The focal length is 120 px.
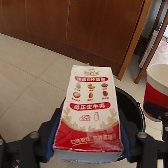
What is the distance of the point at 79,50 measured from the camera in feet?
2.566

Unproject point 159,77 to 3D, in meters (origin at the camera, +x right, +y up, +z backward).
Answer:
(0.116, 0.009, -0.166)

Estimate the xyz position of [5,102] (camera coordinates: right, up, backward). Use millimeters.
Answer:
(-414, -99, -557)

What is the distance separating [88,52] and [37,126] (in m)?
0.526

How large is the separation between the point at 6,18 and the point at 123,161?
1360 millimetres

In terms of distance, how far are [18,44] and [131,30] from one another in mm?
884

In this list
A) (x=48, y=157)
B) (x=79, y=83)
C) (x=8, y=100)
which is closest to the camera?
(x=48, y=157)

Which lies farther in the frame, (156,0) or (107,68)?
(156,0)

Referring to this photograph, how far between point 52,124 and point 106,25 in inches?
24.67

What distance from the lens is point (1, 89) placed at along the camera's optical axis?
603 millimetres

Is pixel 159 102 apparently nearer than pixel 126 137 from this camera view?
No

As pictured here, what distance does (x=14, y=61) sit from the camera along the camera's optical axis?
0.772m

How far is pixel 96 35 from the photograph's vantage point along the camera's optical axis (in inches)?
26.09

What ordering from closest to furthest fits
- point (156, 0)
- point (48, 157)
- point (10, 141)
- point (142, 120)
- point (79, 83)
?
point (48, 157) < point (79, 83) < point (142, 120) < point (10, 141) < point (156, 0)

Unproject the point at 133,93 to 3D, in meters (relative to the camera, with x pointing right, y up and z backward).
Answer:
(0.305, -0.061, -0.718)

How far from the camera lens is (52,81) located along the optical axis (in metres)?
0.699

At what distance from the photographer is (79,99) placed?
0.383 ft

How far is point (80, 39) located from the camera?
72.5 centimetres

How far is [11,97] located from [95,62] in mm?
556

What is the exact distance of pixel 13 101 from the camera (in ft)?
1.875

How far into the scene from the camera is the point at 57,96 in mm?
635

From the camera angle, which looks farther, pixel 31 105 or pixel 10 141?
pixel 31 105

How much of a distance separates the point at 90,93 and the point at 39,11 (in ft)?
2.705
